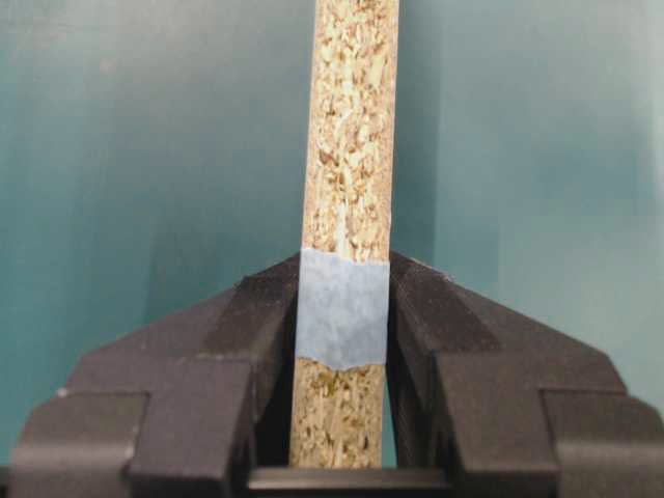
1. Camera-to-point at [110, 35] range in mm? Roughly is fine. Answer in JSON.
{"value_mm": 138}
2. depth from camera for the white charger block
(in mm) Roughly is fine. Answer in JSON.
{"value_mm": null}
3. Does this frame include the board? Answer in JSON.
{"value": true}
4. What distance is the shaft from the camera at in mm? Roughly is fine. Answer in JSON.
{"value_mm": null}
